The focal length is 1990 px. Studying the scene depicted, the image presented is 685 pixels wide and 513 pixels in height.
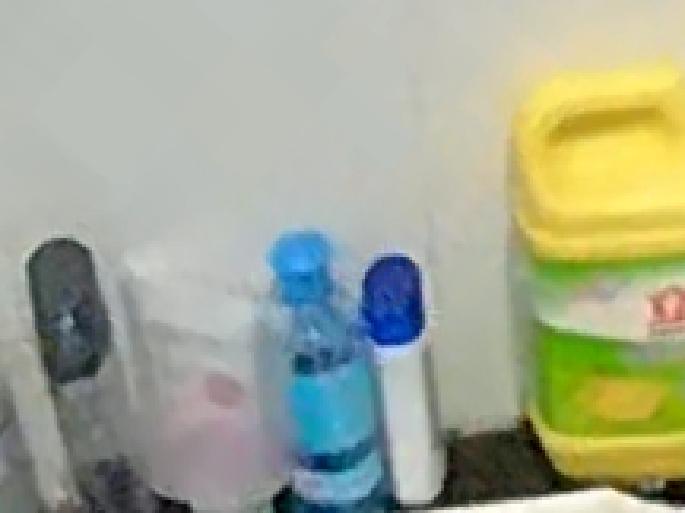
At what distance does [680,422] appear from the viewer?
0.97 metres

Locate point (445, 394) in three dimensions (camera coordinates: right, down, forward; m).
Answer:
(0.053, 0.070, 1.021)

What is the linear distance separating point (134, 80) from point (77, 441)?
0.583 feet

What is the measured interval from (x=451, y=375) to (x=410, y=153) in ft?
0.39

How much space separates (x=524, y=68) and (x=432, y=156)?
63 mm

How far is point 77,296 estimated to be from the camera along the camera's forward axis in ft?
2.99

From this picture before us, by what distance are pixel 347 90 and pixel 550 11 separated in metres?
0.11

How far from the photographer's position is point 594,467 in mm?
985

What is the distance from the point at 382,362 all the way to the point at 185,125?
157 mm

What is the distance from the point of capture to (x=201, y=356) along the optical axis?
951 millimetres

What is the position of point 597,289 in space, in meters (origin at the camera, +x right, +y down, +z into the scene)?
(0.117, 0.015, 0.911)

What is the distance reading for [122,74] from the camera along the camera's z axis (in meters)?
0.97

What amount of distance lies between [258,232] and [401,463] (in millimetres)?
135

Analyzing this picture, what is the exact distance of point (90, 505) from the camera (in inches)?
38.78

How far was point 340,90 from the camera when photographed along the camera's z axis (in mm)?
980

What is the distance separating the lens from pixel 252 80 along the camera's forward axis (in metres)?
0.98

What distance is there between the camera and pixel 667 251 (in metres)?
0.91

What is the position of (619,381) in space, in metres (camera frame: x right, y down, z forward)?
(0.132, 0.060, 0.950)
